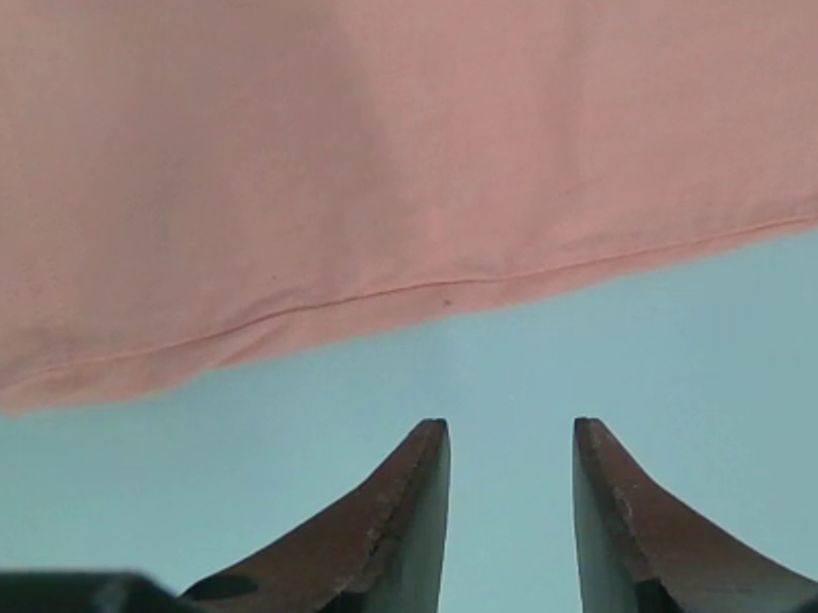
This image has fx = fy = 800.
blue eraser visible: No
can see the hem: Yes
